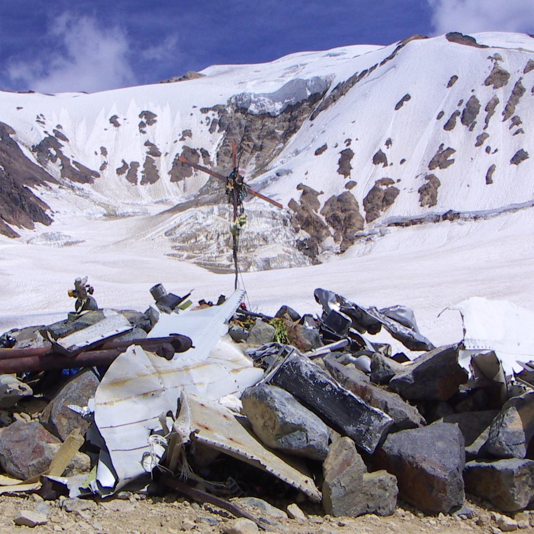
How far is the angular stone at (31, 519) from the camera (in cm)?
382.8
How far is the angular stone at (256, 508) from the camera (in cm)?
428.9
